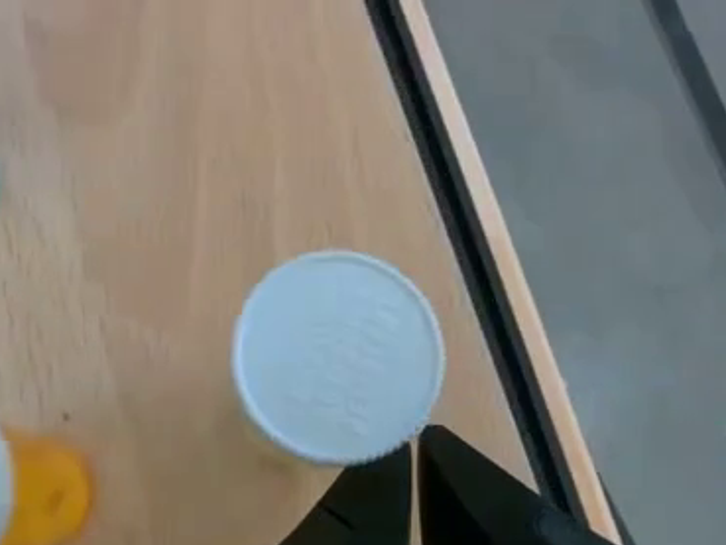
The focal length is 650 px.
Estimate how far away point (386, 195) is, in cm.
15.5
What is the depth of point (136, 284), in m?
0.14
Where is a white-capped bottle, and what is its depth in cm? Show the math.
Location: (335, 359)
Opposite edges: (338, 250), (338, 465)
Apparent size = 465 - 250 = 215 px
Actual size ≈ 2.6 cm
Distance = focal length * actual size / apparent size = 650 * 2.6 / 215 = 7.9 cm
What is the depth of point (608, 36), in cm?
146.1
